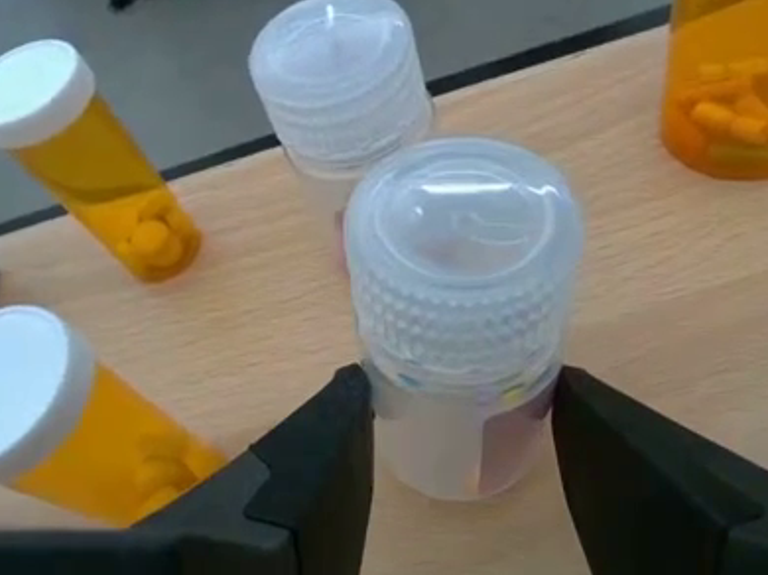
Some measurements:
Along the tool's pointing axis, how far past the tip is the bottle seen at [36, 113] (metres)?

The bottle seen at [36, 113] is 0.031 m ahead.

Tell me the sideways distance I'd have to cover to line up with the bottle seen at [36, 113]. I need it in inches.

3.2 in left to line up with the bottle seen at [36, 113].

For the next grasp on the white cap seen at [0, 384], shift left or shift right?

Should be left.

